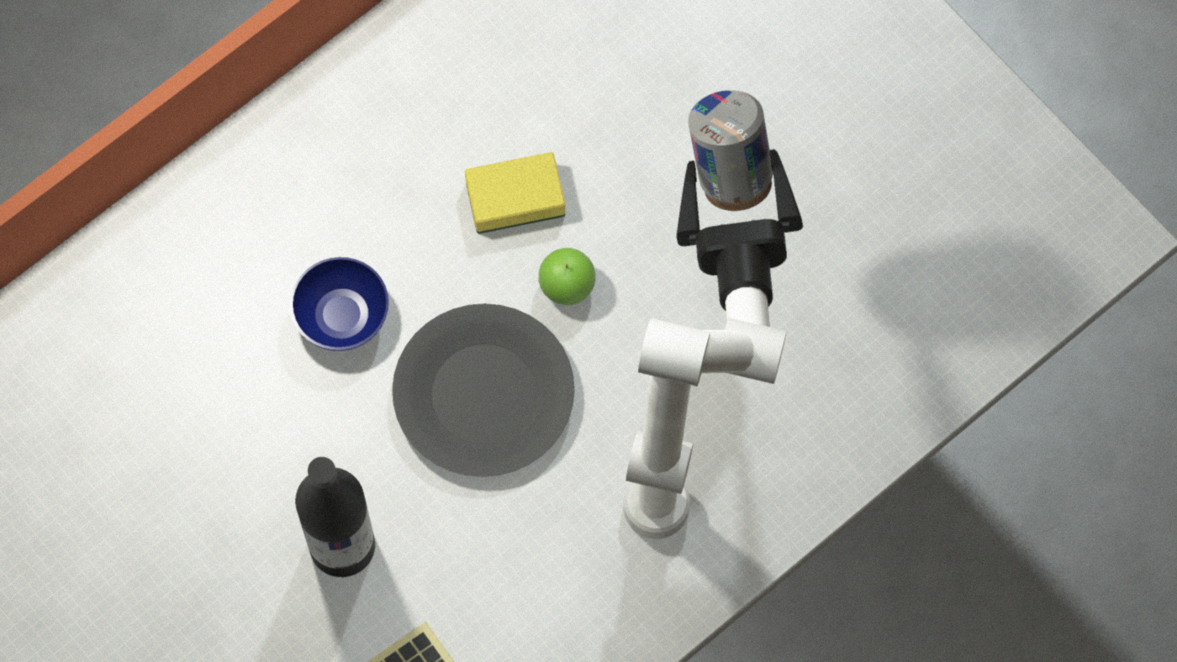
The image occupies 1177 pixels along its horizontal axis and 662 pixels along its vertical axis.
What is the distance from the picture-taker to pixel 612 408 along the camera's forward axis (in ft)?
12.24

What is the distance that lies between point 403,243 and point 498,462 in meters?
0.30

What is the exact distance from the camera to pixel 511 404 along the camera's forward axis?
3729mm

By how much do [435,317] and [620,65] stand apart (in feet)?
1.30

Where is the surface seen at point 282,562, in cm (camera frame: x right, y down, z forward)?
(-35.1, 26.5, 367.1)

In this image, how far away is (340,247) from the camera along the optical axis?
12.459 feet

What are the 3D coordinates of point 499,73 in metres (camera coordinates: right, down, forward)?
(-0.107, -0.311, 3.871)

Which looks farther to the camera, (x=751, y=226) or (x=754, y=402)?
(x=754, y=402)

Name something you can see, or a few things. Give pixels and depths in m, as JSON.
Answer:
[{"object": "bowl", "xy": [339, 303], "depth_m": 3.770}, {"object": "bottle", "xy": [335, 519], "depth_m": 3.473}]

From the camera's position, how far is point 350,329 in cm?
375.9

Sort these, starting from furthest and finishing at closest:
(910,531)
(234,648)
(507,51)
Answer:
(910,531), (507,51), (234,648)

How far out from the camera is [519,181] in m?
3.78

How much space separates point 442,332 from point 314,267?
6.59 inches

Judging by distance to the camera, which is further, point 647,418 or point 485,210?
point 485,210

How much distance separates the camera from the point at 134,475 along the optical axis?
145.87 inches

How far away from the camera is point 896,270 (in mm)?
3787

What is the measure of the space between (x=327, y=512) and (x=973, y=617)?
3.885 ft

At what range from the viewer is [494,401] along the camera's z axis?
373.0cm
